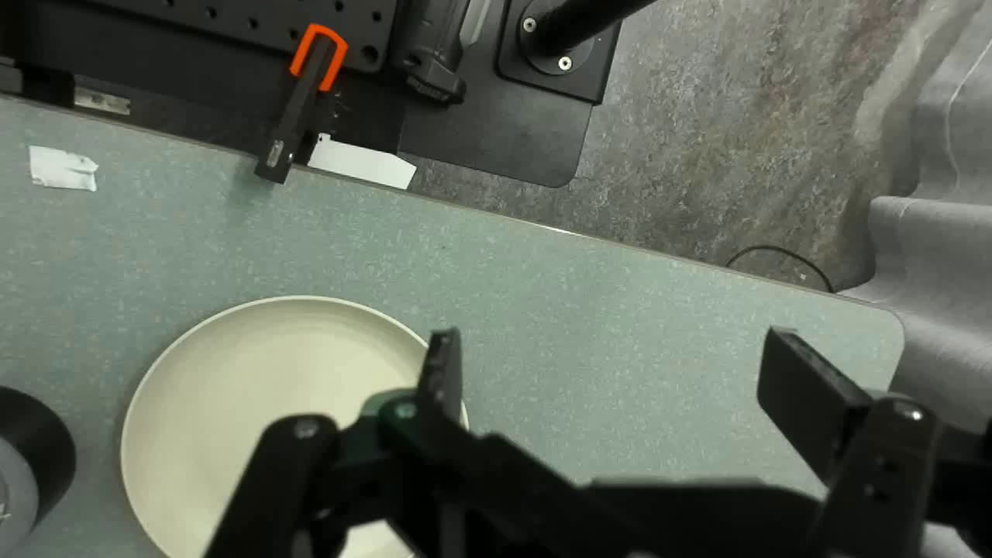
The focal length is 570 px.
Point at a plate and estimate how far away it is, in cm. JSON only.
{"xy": [291, 355], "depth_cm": 44.6}
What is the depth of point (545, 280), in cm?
44.9
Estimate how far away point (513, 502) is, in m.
0.084
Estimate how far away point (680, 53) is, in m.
1.108
